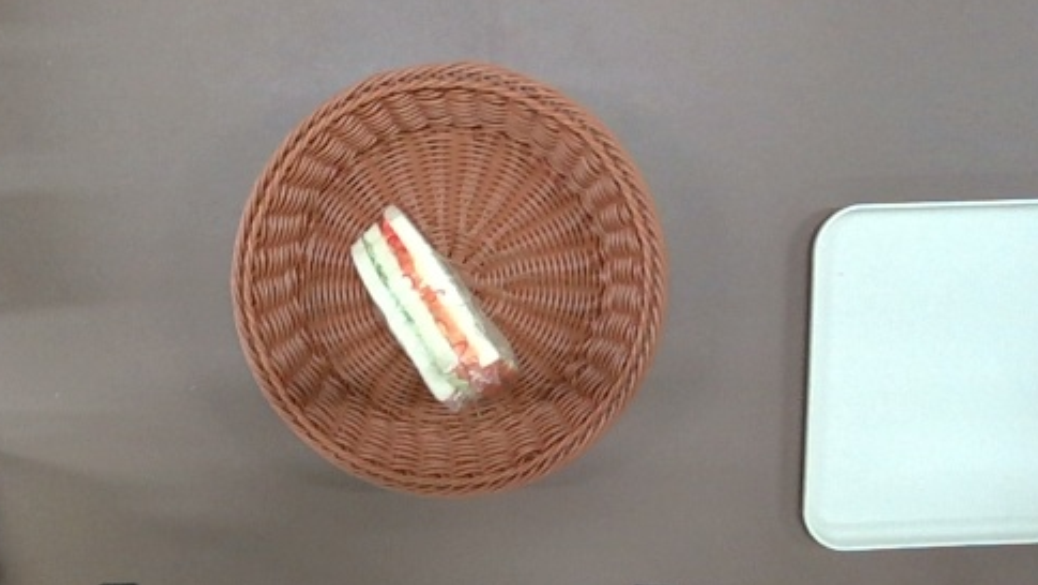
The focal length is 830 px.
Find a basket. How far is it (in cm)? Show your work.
Position in the image: (514, 181)
Endpoints: (297, 432), (603, 126)
Size in the image = √((603 - 297)² + (432 - 126)²) = 433 px
Physical size ≈ 29.1 cm
Depth = focal length · physical size / size in the image = 830 · 29.1 / 433 = 55.8 cm
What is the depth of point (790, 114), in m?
0.59
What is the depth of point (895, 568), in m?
0.65
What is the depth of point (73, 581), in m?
0.65
